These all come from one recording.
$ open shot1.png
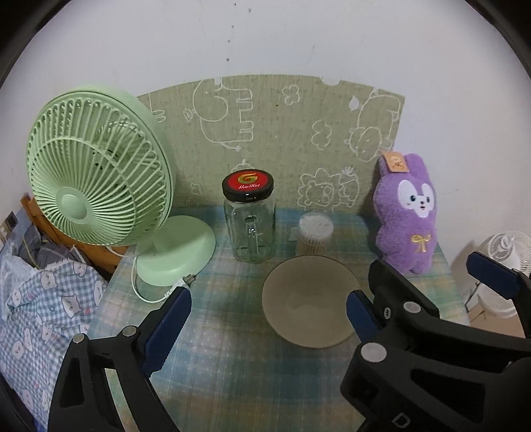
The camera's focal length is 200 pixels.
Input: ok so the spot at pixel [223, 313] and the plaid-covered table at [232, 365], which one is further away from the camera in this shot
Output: The spot at pixel [223, 313]
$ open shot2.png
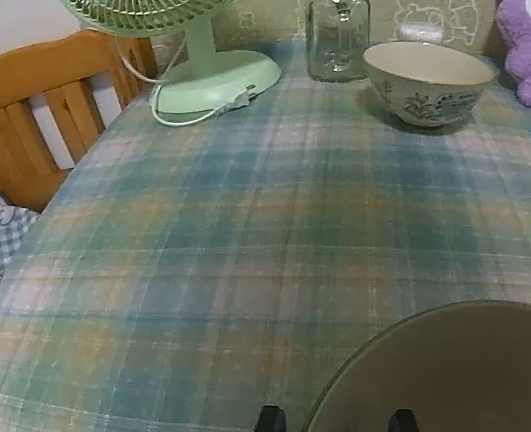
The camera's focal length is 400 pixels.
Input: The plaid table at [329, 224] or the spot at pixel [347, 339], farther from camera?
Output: The plaid table at [329, 224]
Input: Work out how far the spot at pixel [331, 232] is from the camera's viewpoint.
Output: 27.9 cm
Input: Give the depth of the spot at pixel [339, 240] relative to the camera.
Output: 27.2 cm
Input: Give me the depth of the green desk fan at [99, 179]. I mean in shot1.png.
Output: 12.8 cm
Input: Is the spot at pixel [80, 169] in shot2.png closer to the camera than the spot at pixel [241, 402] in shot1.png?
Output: No
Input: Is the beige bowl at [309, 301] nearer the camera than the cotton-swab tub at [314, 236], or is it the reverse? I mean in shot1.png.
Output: The beige bowl
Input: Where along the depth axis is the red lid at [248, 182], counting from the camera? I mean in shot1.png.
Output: 27.0 cm
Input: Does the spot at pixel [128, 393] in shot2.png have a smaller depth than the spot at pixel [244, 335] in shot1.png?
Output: Yes
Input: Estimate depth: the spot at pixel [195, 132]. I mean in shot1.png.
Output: 32.7 cm
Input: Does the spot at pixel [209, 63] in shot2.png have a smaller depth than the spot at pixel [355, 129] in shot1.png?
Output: No
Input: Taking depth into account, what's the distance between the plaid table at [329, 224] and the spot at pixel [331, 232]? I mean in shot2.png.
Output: 0.9 cm
